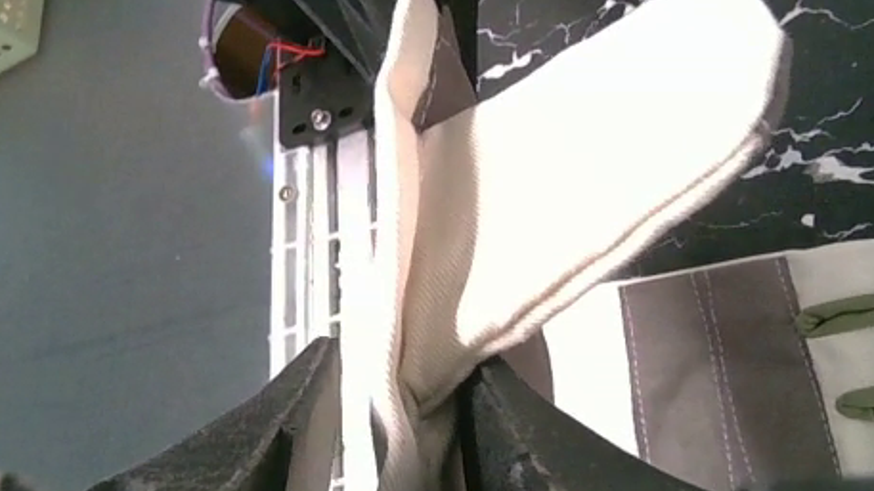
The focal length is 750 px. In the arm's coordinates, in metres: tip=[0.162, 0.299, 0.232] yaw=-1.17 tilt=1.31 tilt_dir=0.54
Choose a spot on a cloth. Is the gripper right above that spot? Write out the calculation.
Cloth: at (511, 205)
Spot straight below the gripper: (635, 472)
Error right in the image: about 0.031 m (as if seen from straight overhead; perspective puts the point's pixel left of the landing spot)
Error up in the image: about 0.019 m
Image right, in the arm's axes = (cos(yaw), sin(yaw)) = (cos(-1.17), sin(-1.17)) = (0.390, -0.921)
Image up, in the arm's axes = (-sin(yaw), cos(yaw)) = (0.921, 0.390)
Move = error right * image right + error up * image up = 0.031 * (0.390, -0.921) + 0.019 * (0.921, 0.390) = (0.030, -0.021) m
Goal = tip + move = (0.162, 0.299) + (0.030, -0.021) = (0.192, 0.278) m
Length of the move = sqrt(0.030^2 + (-0.021)^2) = 0.037 m
Lined up (within 0.02 m)? 0.037 >= 0.02, so no
